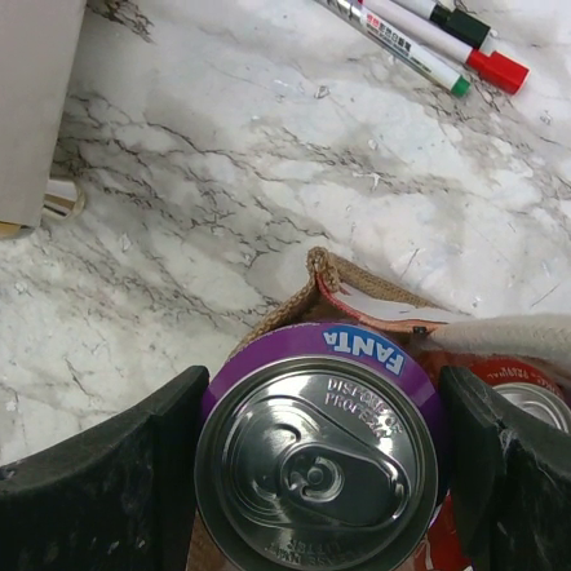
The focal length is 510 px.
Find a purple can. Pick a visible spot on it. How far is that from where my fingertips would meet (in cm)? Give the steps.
Where the fingertips would meet: at (326, 375), depth ≈ 14.9 cm
Purple can: at (323, 451), depth ≈ 11.0 cm
Forward = object depth - fingertip depth = 11.0 - 14.9 = -3.9 cm
Right of the fingertips ≈ 0.1 cm
Down from the fingertips ≈ 1.2 cm
Distance = sqrt(forward^2 + right^2 + down^2) = sqrt((-3.9)^2 + 0.1^2 + 1.2^2) = 4.1 cm
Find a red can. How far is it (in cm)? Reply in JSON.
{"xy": [441, 561], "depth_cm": 20.3}
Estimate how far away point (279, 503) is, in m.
0.11
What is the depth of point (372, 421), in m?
0.11
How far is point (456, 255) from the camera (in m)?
0.30
